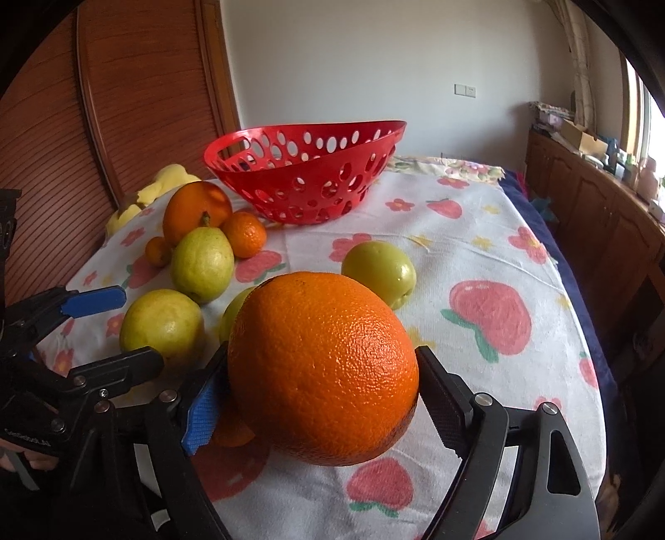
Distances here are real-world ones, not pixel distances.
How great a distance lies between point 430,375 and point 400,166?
1238 millimetres

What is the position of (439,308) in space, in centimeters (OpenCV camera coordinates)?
(8.8, 2.6, 18.2)

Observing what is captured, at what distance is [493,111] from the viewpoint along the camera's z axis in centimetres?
135.0

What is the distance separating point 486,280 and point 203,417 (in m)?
0.23

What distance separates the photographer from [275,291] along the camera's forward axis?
82 mm

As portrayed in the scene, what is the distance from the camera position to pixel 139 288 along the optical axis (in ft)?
0.78

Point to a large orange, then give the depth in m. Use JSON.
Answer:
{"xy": [322, 366], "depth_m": 0.069}

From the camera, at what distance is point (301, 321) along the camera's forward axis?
74mm

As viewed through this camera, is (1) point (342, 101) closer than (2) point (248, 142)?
No

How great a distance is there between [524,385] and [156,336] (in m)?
0.23

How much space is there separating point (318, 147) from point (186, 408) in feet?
1.31

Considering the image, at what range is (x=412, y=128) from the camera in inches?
67.16

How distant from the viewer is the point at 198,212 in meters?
0.23

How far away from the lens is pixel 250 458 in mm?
114

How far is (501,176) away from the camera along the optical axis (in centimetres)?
99.1

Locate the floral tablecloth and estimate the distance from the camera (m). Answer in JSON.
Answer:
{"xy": [478, 270], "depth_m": 0.207}

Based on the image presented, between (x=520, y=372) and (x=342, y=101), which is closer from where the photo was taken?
(x=520, y=372)

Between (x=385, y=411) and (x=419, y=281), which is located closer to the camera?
(x=385, y=411)

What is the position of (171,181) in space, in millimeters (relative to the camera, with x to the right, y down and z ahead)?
(-486, -294, 666)
